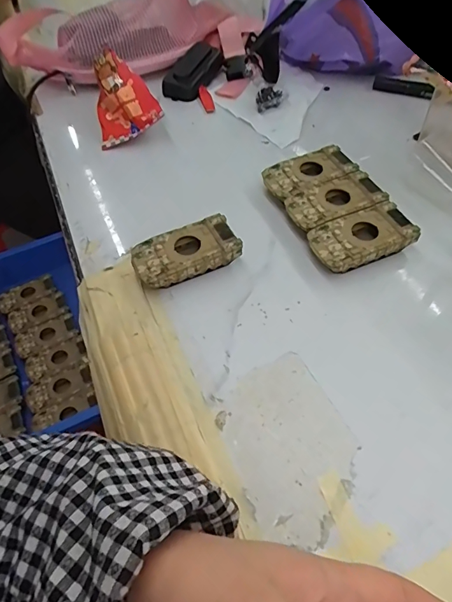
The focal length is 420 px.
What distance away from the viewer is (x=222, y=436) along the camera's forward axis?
0.308 meters

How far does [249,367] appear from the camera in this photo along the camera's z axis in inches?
13.43

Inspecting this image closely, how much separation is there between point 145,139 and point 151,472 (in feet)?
1.433

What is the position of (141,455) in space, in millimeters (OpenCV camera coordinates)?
(-44, 81, 220)

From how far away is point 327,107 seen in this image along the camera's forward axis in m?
0.557

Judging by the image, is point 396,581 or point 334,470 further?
point 334,470

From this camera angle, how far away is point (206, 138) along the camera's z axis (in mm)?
540

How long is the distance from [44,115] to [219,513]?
567mm

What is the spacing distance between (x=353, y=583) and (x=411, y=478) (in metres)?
0.133

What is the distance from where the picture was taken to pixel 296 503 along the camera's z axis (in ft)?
0.921

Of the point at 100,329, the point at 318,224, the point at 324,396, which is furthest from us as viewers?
the point at 318,224

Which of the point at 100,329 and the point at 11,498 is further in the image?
the point at 100,329

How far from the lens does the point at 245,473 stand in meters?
0.291

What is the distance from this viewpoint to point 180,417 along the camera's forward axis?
311 millimetres

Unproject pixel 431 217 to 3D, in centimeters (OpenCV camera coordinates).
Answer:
(20.8, -8.4, 42.4)

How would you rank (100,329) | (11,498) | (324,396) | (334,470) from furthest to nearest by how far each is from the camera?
(100,329), (324,396), (334,470), (11,498)

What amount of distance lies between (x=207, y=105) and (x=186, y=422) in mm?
437

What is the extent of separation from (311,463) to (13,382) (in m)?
0.515

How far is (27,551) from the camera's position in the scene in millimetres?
184

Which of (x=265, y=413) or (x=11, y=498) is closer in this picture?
(x=11, y=498)

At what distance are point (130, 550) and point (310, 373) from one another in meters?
0.213

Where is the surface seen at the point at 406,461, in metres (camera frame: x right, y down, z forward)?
(0.127, 0.113, 0.295)

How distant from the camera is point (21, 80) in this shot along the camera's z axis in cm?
63.5
